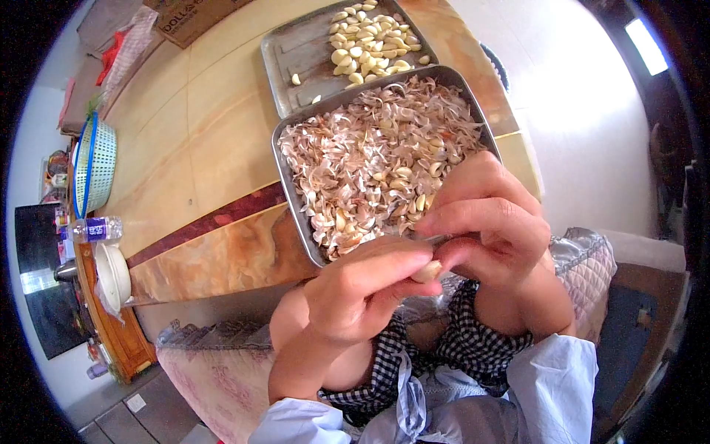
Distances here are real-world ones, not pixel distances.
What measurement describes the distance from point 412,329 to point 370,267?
0.437 metres

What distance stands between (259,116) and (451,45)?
1.062ft

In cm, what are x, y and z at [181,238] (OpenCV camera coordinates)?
(-32.7, 3.6, 33.9)

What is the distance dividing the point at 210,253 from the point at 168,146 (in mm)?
249

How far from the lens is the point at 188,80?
12.46 inches

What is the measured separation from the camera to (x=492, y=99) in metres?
0.254

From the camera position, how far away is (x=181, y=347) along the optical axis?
0.535m

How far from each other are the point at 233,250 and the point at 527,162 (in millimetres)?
470

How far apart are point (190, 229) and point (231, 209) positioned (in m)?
0.112

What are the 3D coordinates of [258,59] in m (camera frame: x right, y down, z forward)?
(-0.164, -0.274, 0.293)

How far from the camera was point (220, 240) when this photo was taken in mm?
325

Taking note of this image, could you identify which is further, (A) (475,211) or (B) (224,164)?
(B) (224,164)

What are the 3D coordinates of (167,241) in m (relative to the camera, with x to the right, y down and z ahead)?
(-0.381, 0.046, 0.347)

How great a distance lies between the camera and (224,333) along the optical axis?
614 mm

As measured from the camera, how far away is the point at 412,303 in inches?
20.63

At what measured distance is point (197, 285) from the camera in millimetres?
343

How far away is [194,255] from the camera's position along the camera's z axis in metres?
0.336

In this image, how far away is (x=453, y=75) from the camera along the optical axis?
0.226 m

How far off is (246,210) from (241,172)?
5.9 centimetres
